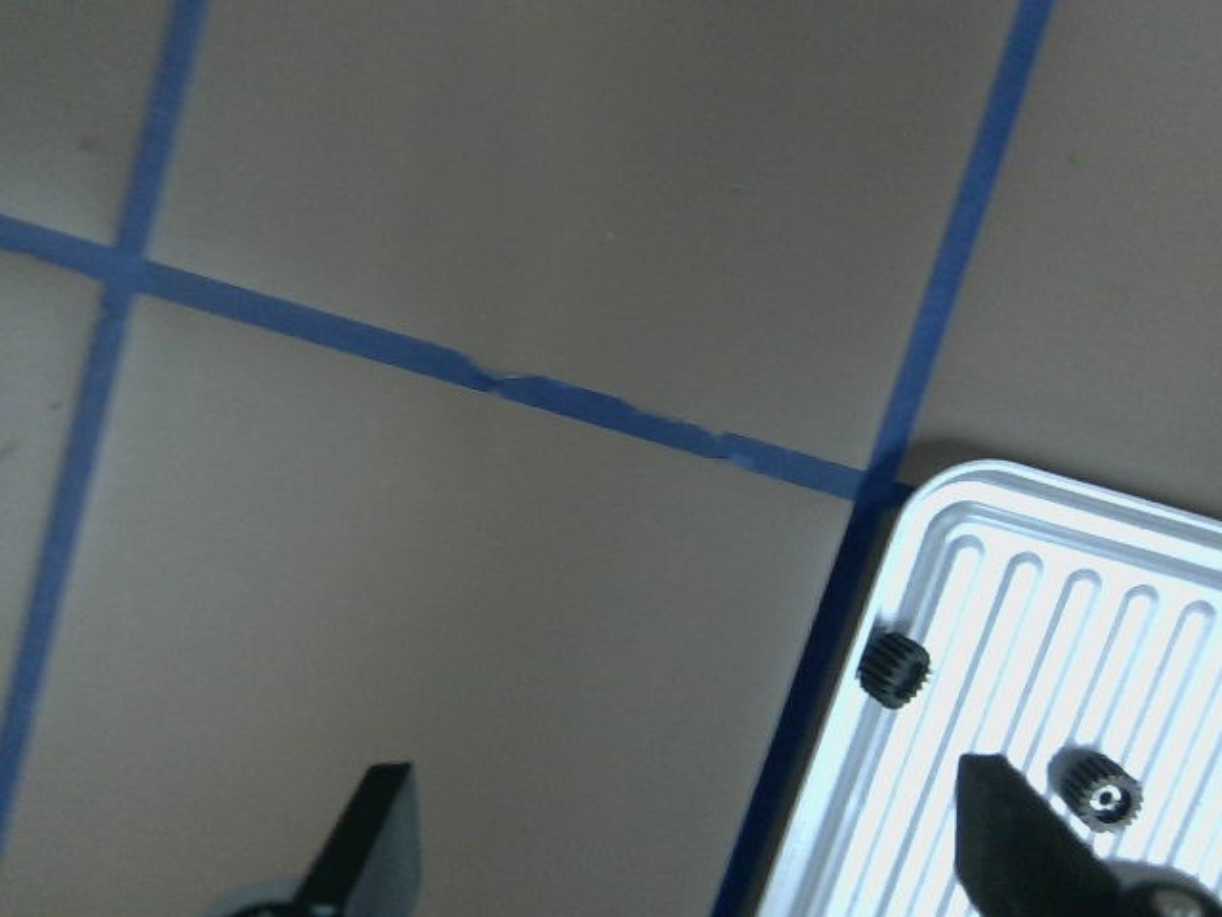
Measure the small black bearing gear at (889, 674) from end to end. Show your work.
True size ≈ 2.1 cm
Edges: (877, 700), (908, 638)
Apparent size = √((908 - 877)² + (700 - 638)²) = 69 px
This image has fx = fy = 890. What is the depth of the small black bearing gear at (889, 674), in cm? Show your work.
Depth = focal length × true size / apparent size = 890 × 2.1 / 69 = 27.1 cm
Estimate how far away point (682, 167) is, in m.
0.265
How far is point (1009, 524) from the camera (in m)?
0.280
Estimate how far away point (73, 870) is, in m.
0.295
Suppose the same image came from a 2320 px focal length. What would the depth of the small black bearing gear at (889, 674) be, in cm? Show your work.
Depth = focal length × true size / apparent size = 2320 × 2.1 / 69 = 70.6 cm
